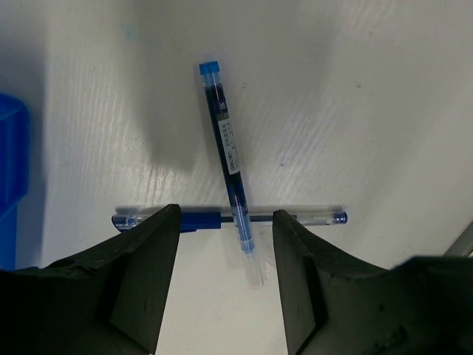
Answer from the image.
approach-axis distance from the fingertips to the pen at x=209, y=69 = 2 inches
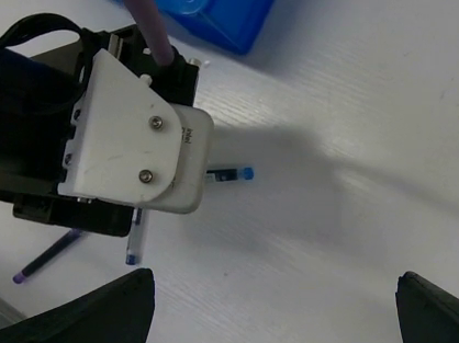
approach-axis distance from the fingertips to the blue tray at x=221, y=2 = 8 inches
